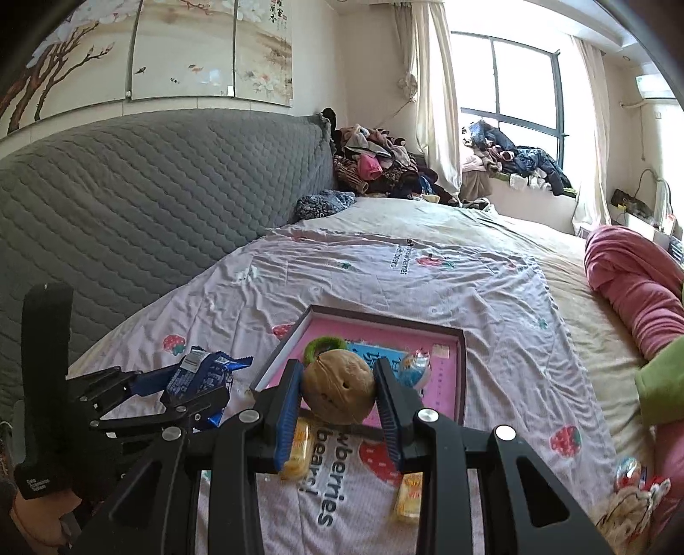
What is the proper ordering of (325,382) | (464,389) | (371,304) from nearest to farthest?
(325,382)
(464,389)
(371,304)

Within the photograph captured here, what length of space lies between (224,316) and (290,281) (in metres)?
0.193

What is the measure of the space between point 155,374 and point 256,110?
5.127ft

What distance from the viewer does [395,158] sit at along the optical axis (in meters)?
1.754

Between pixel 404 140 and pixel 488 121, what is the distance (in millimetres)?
1350

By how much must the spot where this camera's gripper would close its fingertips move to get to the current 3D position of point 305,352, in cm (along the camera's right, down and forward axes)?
(-5.9, 5.4, 30.3)

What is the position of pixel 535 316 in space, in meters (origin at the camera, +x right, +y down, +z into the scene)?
(0.456, 0.043, 0.487)

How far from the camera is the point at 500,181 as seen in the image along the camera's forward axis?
6.831ft

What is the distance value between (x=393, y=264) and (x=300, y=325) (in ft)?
1.135

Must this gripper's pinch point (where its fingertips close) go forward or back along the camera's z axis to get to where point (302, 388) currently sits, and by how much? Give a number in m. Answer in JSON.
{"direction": "back", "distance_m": 0.024}

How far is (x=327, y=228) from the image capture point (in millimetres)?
1058

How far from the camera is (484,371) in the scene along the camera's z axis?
0.386 metres

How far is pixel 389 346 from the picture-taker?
1.513 ft

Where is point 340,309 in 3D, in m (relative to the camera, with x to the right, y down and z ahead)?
(0.001, 0.021, 0.517)

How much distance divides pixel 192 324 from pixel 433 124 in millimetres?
2463

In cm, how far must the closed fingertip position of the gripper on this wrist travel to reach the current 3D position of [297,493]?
22.9

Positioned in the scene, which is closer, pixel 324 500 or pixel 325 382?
pixel 325 382

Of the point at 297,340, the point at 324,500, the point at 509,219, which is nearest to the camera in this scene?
the point at 324,500

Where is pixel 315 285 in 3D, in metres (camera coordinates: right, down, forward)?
(-0.058, -0.031, 0.633)

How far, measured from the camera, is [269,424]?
0.222 ft

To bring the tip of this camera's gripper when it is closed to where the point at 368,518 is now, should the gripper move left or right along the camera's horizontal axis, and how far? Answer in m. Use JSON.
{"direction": "right", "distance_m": 0.031}

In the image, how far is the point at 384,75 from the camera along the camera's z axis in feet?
6.189

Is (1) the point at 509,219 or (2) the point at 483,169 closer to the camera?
(1) the point at 509,219

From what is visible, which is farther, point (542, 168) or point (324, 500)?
point (542, 168)

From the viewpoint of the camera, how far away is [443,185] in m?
2.059

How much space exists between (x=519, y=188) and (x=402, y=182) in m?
1.411

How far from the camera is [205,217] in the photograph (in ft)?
2.611
